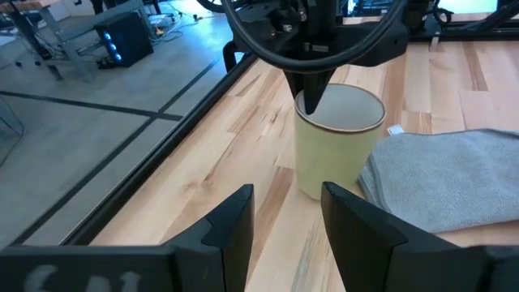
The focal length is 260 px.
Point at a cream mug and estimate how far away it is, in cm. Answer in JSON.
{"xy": [337, 132], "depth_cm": 25.3}
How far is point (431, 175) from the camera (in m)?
0.328
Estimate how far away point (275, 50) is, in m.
0.221
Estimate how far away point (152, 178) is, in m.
0.423
